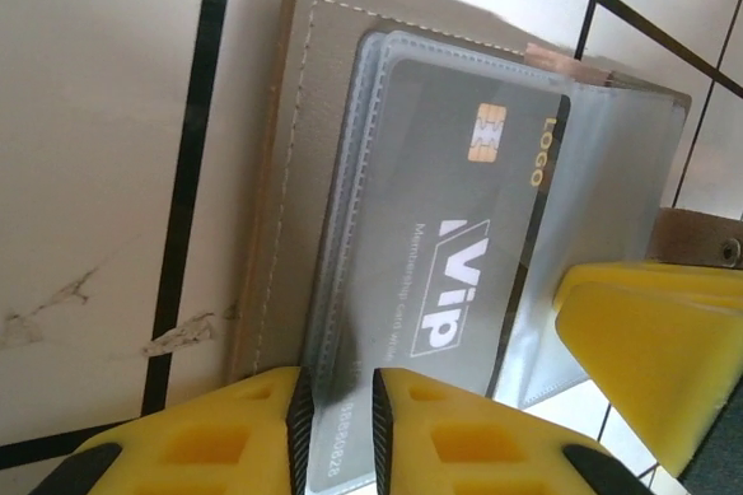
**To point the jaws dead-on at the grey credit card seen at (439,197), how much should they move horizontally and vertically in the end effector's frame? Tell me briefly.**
Move 1.8 cm right and 3.2 cm up.

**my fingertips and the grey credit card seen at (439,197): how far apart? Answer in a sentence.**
The straight-line distance between the gripper tips and the grey credit card seen at (439,197) is 4.0 cm.

